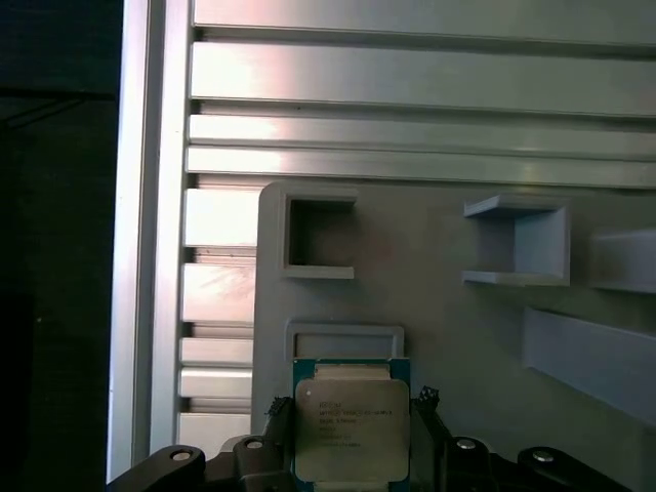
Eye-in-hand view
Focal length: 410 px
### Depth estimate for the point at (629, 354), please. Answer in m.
The camera sees the point at (629, 354) at a depth of 0.143m.

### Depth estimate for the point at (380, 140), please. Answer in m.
The camera sees the point at (380, 140) at a depth of 0.220m.

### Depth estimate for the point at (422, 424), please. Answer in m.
The camera sees the point at (422, 424) at a depth of 0.132m.

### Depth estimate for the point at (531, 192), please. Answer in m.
The camera sees the point at (531, 192) at a depth of 0.221m.

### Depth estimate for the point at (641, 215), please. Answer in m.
The camera sees the point at (641, 215) at a depth of 0.218m.

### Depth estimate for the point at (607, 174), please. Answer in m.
The camera sees the point at (607, 174) at a depth of 0.221m.

